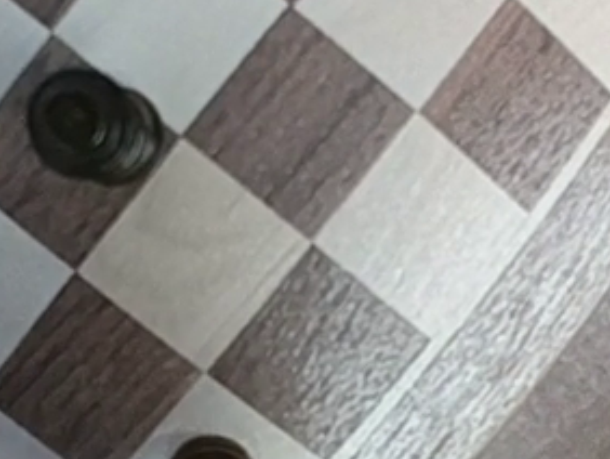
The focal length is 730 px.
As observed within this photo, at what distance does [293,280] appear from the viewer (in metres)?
0.13

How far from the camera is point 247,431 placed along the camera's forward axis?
13.2cm

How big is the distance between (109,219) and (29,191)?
1.5 centimetres

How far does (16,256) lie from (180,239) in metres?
0.03

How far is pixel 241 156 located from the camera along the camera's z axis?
0.13 meters

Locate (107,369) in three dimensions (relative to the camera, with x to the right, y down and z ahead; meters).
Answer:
(-0.036, 0.026, 0.127)

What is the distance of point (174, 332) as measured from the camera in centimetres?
12.9

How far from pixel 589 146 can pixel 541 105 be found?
0.01 meters

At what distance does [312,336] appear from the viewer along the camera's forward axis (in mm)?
132

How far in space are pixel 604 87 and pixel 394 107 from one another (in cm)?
4.5

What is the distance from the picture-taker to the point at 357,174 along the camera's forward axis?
0.13 m

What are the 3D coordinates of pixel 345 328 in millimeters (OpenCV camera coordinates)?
(7, 18, 133)

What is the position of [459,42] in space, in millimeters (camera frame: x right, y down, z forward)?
(29, -35, 131)

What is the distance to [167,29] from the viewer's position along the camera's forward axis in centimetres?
12.3

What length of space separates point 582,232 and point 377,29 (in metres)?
0.06

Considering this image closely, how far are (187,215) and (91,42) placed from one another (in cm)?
3.5

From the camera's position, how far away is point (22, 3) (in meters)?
0.12

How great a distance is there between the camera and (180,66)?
124 mm
